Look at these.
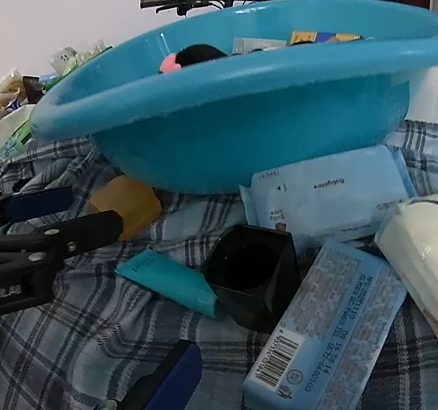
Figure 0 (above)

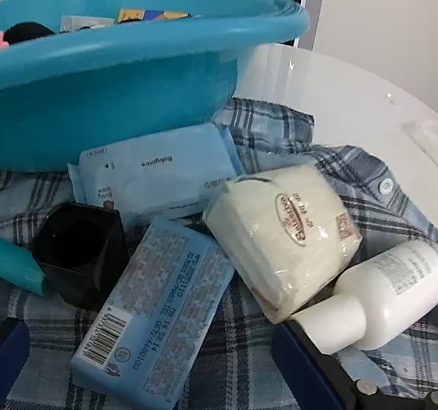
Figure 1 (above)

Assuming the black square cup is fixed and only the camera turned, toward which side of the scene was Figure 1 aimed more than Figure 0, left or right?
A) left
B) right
B)
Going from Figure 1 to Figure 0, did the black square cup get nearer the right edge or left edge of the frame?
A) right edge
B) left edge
A)
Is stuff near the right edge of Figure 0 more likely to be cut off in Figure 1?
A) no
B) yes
A)
